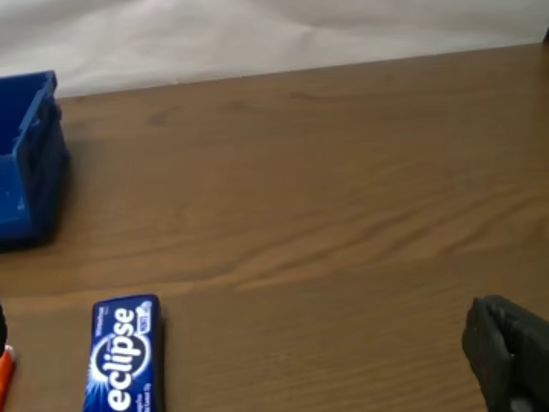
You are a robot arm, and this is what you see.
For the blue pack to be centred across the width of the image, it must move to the right.
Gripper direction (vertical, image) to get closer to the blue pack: down.
